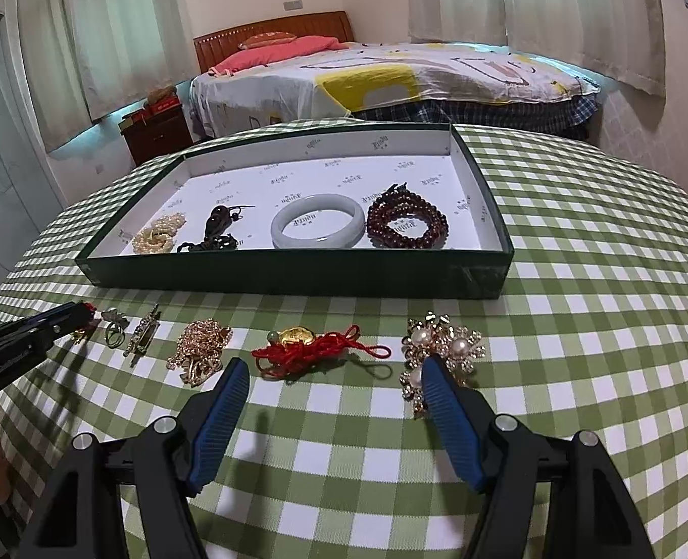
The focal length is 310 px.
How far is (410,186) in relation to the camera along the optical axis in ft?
0.85

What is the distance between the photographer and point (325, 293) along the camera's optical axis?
0.18 metres

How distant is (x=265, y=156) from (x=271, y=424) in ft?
0.99

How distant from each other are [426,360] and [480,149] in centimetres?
30.1

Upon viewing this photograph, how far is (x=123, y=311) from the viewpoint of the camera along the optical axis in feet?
0.64

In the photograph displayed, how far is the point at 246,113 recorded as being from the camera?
2.721ft

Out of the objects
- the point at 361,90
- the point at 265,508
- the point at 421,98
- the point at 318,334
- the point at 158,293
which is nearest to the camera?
the point at 265,508

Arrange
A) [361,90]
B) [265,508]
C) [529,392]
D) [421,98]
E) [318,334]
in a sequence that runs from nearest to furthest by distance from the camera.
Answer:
1. [265,508]
2. [529,392]
3. [318,334]
4. [361,90]
5. [421,98]

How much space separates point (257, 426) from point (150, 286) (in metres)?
0.15

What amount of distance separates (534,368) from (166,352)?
0.20 m

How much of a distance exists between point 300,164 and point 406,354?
0.843 ft

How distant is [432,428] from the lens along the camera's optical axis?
0.12 m

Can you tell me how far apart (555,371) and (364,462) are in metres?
0.10

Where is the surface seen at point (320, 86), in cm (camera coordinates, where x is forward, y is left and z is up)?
(47.1, 4.0, 34.3)

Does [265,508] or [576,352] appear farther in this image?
[576,352]

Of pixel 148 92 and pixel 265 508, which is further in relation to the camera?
pixel 148 92

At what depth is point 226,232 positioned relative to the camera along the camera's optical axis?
0.805 feet

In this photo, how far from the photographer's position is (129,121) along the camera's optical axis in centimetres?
150.0

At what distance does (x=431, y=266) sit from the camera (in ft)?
0.49

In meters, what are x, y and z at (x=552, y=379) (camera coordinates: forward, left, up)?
(0.121, -0.103, -0.049)

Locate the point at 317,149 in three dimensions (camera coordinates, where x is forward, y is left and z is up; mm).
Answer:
(322, 29, 145)

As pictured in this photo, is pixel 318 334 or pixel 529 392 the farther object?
pixel 318 334

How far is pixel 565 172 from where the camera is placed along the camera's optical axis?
269 millimetres
